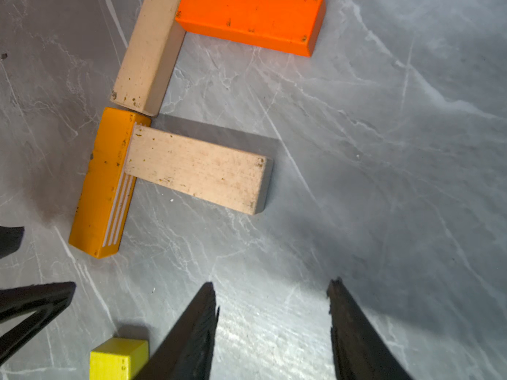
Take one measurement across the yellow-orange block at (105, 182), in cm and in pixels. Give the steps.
Physical size ≈ 3.3 cm
Opposite edges: (85, 177), (132, 189)
Size in pixels = √((132 - 85)² + (189 - 177)²) = 49 px
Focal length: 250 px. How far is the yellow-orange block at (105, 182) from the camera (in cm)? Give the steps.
Distance from the camera = focal length · physical size / size in pixels = 250 · 3.3 / 49 = 16.8 cm
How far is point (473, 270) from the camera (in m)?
0.109
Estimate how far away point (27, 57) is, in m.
0.215
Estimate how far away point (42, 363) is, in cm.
17.1
